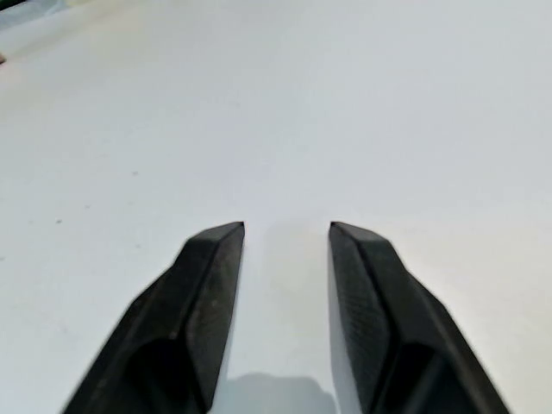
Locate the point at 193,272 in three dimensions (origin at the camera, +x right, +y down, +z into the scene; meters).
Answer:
(-0.021, 0.013, 0.065)

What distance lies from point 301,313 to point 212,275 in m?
0.037

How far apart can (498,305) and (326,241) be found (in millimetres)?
58

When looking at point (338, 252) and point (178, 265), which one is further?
point (338, 252)

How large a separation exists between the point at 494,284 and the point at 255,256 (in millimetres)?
83

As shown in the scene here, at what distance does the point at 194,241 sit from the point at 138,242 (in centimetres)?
5.3

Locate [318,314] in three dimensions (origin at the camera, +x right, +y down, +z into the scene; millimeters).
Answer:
(14, 32, 89)

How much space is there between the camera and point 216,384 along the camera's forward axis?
75 mm

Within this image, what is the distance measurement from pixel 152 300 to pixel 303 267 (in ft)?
0.178

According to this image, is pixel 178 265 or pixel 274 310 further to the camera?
pixel 274 310

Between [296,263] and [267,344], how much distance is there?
30 millimetres

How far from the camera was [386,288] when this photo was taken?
60 millimetres

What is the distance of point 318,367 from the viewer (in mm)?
81

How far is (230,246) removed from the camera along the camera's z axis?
0.291ft

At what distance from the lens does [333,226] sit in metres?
0.099

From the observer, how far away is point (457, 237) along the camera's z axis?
0.317 feet

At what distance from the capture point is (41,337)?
0.316 ft

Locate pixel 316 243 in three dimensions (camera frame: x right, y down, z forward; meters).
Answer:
(0.015, 0.009, 0.103)

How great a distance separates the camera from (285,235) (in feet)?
0.351

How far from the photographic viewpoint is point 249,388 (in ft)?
0.265
